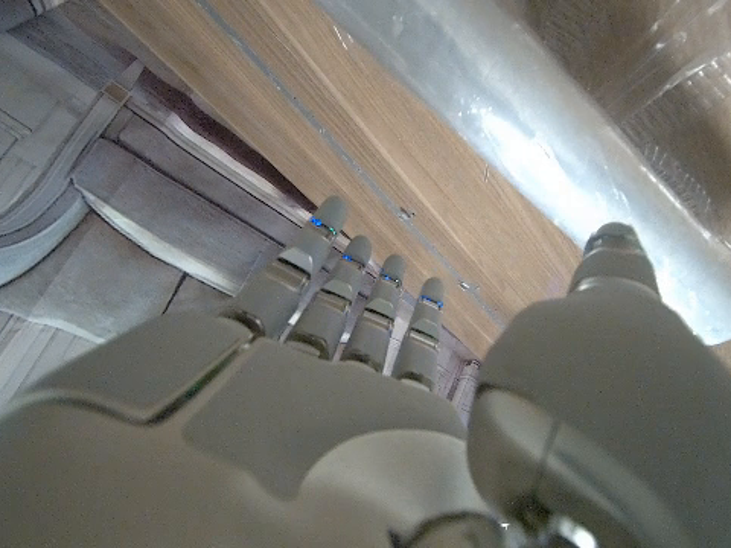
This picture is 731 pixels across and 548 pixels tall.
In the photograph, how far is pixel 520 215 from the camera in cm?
31.1

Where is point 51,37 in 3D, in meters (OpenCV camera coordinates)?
(-0.407, -0.288, 0.527)

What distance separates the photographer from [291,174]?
0.625 m

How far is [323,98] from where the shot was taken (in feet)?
1.206

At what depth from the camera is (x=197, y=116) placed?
1.985ft

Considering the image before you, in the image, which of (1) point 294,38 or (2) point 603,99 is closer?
(2) point 603,99

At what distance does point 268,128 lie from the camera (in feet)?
1.720

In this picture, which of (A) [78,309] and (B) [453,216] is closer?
(B) [453,216]

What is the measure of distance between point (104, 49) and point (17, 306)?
350mm

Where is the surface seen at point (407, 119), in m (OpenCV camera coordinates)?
(0.040, -0.129, 0.309)

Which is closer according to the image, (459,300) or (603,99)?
(603,99)

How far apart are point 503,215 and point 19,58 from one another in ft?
2.071

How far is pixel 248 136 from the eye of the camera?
1.979 ft

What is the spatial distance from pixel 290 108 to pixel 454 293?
38.1 cm

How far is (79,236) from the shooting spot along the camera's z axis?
55.3cm

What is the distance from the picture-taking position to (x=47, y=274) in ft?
1.778

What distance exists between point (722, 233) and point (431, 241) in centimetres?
32.8
